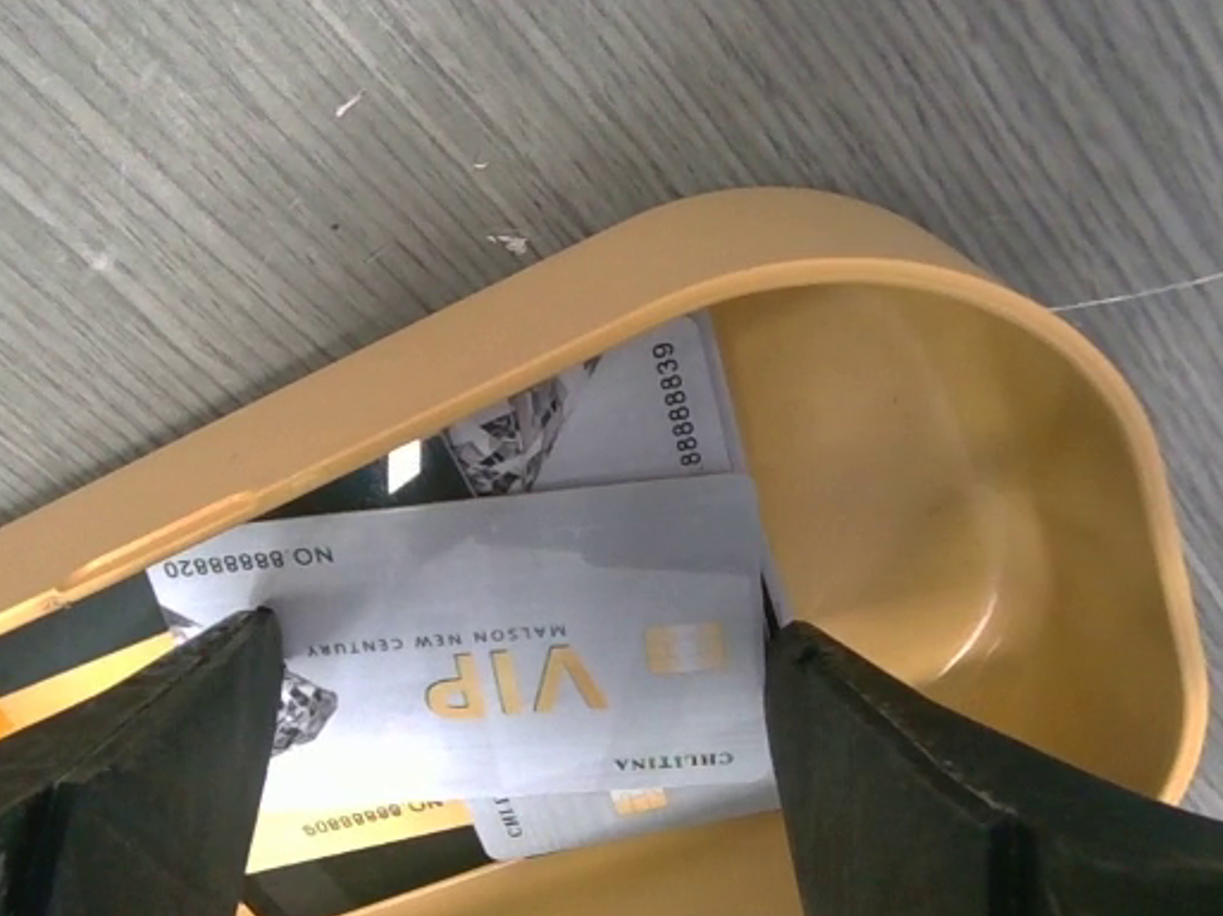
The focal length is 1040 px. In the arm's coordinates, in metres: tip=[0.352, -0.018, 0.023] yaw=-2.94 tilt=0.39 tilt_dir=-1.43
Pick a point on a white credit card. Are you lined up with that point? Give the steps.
White credit card: pixel (525, 633)
Where the gripper would land: (517, 641)
Offset right in the image ≈ 0.001 m
Offset up in the image ≈ 0.003 m
Image right, in the arm's axes = (cos(yaw), sin(yaw)) = (cos(-2.94), sin(-2.94)) = (-0.980, -0.200)
Image up, in the arm's axes = (-sin(yaw), cos(yaw)) = (0.200, -0.980)
Move = offset right × image right + offset up × image up = 0.001 × (-0.980, -0.200) + 0.003 × (0.200, -0.980) = (0.000, -0.003) m
New position = tip + move = (0.352, -0.018) + (0.000, -0.003) = (0.352, -0.021) m
Length of the move = √(0.000² + (-0.003)²) = 0.003 m
Lined up (within 0.02 m)? 0.003 < 0.02, so yes
